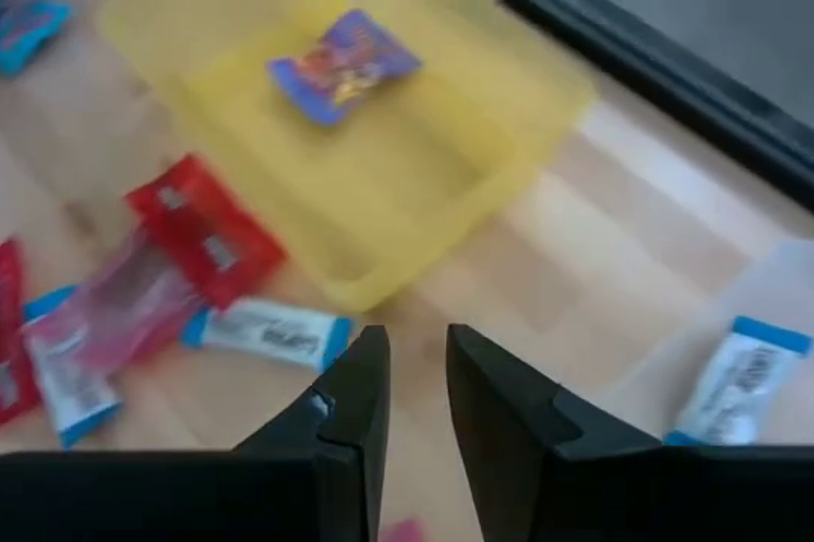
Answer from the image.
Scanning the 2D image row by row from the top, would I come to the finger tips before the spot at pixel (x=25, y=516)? Yes
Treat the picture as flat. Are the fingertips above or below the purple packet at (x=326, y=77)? Below
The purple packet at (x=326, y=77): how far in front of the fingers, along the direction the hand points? Approx. 0.267 meters
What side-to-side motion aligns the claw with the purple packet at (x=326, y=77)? 0.051 meters to the left
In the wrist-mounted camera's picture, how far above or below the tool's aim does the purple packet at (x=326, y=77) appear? 0.061 meters up
